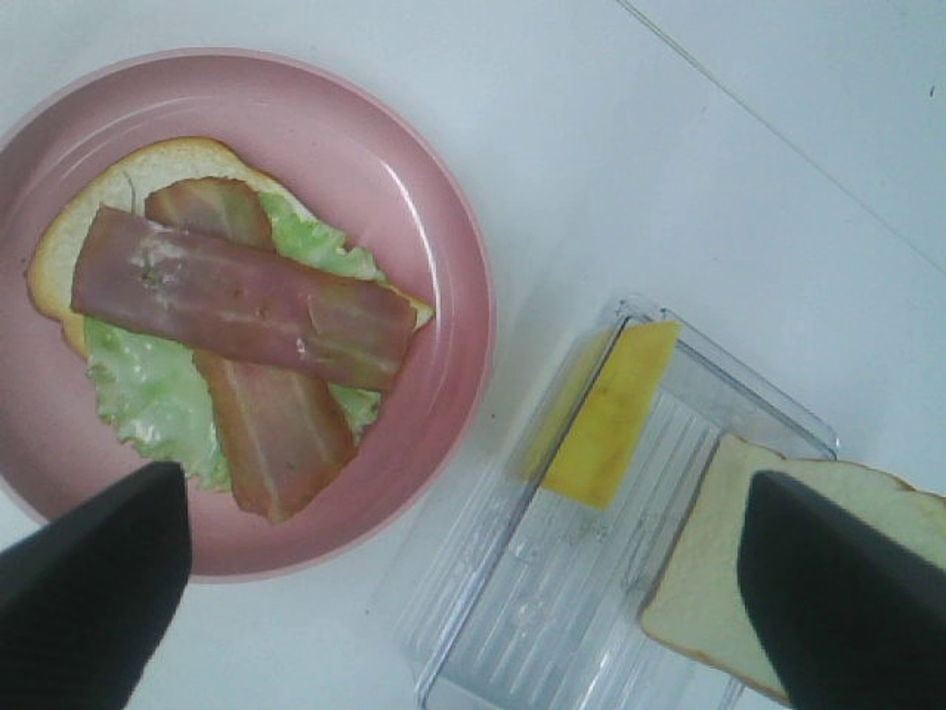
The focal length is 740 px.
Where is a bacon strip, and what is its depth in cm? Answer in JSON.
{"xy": [195, 289], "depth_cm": 27.6}
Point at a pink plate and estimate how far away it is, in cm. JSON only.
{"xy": [300, 124], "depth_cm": 31.8}
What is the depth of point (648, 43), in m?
0.385
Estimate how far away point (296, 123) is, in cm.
31.7
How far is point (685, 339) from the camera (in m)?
0.385
